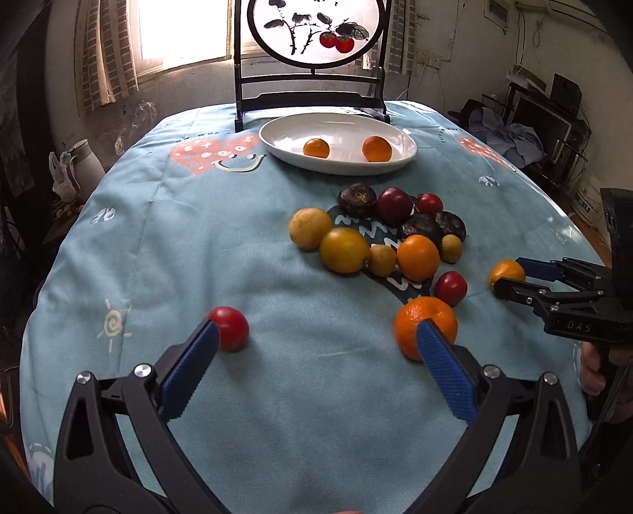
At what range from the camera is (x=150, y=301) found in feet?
0.558

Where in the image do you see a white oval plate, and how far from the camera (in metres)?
(276, 148), 0.294 metres

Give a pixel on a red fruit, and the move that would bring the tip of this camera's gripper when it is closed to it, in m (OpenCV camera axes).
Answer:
(232, 328), offset (-0.054, 0.015, 0.014)

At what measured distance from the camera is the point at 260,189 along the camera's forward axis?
28.1 cm

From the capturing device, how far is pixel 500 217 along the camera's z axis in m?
0.274

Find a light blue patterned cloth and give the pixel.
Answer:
(237,245)

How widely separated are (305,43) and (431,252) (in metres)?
0.524

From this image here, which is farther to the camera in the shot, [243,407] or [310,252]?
[310,252]

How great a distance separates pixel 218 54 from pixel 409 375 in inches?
48.26

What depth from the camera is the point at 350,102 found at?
52.3 cm

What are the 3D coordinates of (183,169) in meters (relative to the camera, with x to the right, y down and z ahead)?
(-0.195, -0.120, 0.305)

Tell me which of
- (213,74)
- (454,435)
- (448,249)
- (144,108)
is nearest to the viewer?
(454,435)

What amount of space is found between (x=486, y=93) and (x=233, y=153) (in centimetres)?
166.0

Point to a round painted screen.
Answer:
(316, 31)

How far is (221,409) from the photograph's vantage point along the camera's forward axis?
12.3cm

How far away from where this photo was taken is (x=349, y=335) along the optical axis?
0.166 metres

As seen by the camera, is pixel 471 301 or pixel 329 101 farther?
pixel 329 101

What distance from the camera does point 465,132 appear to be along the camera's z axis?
1.772 feet

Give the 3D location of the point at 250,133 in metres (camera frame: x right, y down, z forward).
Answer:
(-0.123, -0.218, 0.403)

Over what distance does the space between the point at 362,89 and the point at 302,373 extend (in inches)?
51.63

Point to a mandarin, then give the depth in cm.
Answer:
(409,329), 14.0 cm

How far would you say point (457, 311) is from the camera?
180 mm
